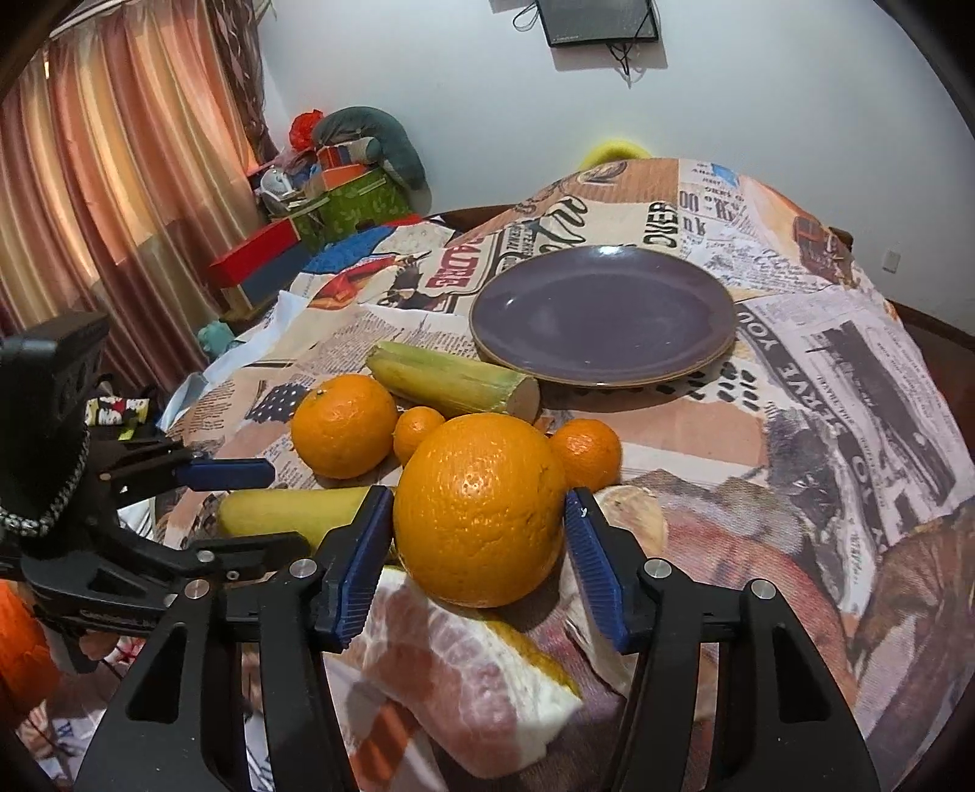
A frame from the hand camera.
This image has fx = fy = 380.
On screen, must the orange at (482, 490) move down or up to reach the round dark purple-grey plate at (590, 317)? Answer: up
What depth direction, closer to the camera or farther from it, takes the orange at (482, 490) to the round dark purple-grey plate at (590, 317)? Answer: farther
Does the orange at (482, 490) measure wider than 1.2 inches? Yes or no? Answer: yes
